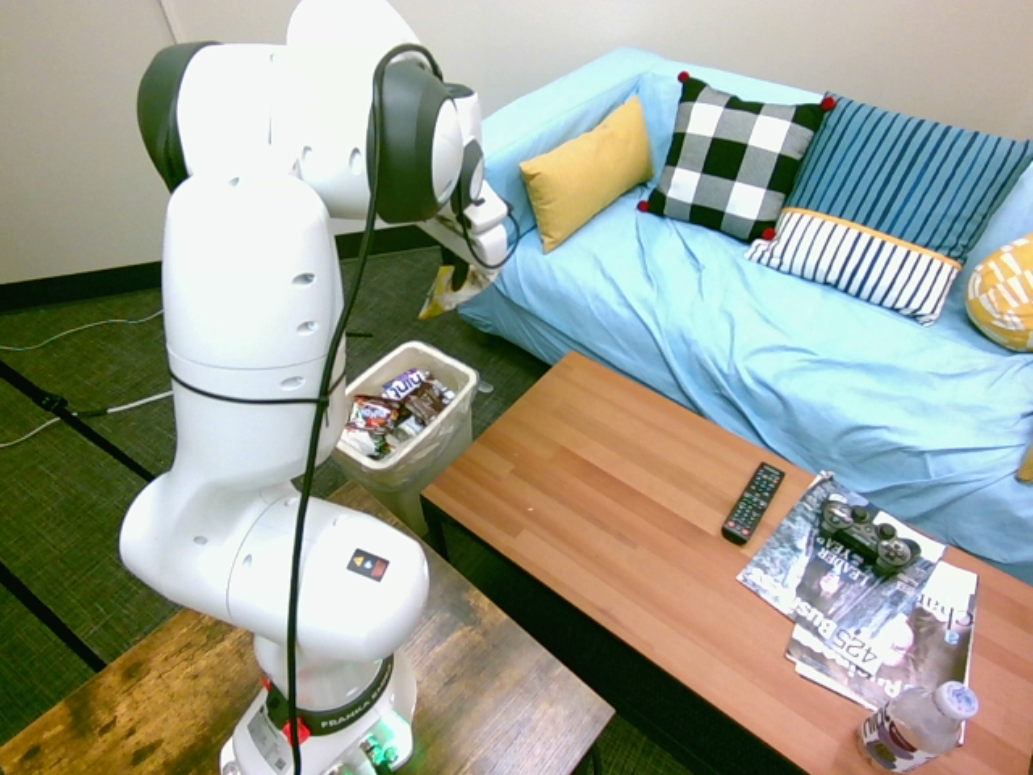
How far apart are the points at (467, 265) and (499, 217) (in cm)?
14.7
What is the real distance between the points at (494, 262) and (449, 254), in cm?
11.7
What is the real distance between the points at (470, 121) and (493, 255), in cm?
19.8
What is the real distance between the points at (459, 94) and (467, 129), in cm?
4.7
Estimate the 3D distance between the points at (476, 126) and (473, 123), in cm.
1.4
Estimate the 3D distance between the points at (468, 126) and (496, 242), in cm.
17.6
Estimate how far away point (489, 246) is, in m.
0.948
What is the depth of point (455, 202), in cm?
82.1
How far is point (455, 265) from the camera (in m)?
1.058
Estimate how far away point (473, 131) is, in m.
0.859
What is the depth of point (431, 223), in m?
1.028
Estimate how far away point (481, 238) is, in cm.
93.6
